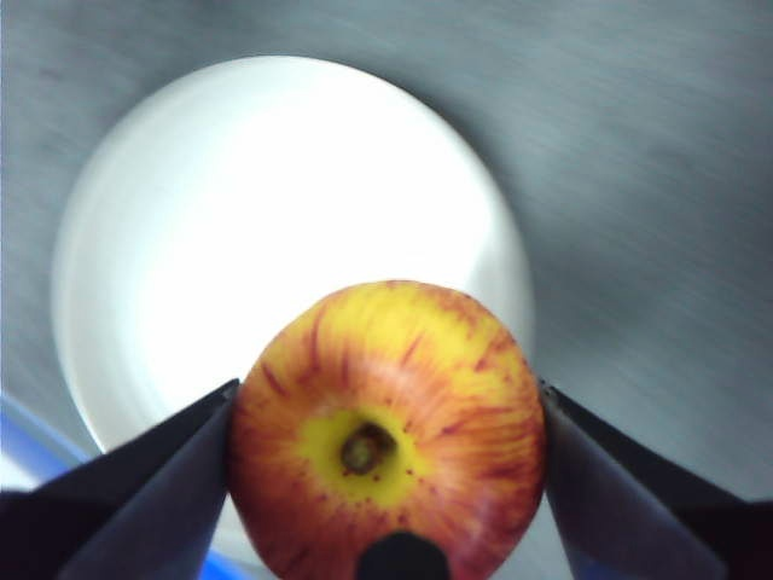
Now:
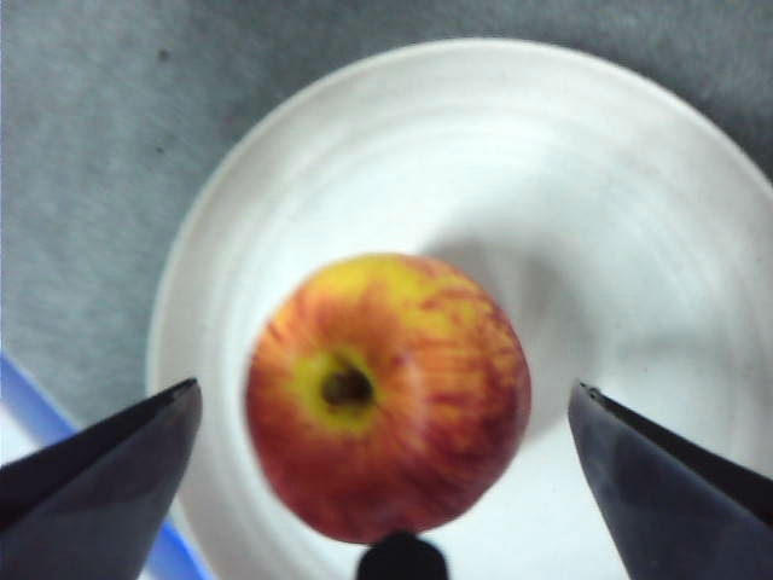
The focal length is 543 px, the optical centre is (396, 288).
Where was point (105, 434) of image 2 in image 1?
on the gripper
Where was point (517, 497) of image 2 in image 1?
hidden
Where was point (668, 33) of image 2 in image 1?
[415, 59]
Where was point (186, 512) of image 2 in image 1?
[96, 423]
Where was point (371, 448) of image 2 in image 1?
moved
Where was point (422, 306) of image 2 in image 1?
moved
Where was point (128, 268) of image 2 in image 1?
[32, 248]
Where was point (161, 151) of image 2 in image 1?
[57, 153]
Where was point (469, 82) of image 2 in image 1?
[289, 92]
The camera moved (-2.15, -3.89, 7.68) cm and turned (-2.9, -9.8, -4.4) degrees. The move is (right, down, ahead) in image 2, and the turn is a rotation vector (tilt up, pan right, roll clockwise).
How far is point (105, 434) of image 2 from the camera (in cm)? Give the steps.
Match in image 1: it moves with the camera, so can't triangulate
Estimated depth ~ 9.7 cm
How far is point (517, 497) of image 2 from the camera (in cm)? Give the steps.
Match in image 1: hidden, so can't triangulate
Estimated depth ~ 17.3 cm
